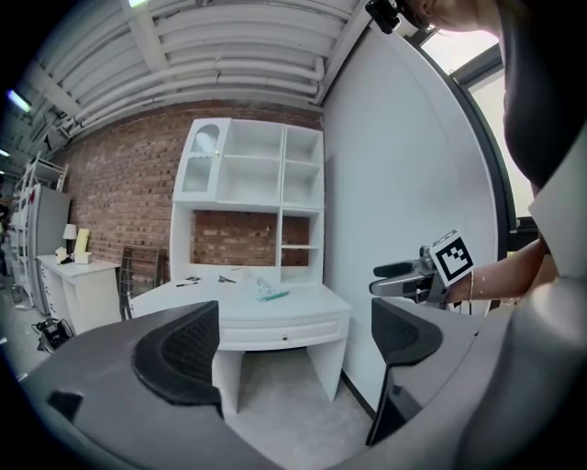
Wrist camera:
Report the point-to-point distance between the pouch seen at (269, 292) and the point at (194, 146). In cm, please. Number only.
107.3
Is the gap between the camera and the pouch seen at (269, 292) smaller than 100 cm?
Yes.
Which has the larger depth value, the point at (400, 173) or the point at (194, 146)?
point at (194, 146)
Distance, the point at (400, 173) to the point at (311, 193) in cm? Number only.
67.8
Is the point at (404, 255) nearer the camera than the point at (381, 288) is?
No.
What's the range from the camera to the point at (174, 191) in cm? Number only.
70.0
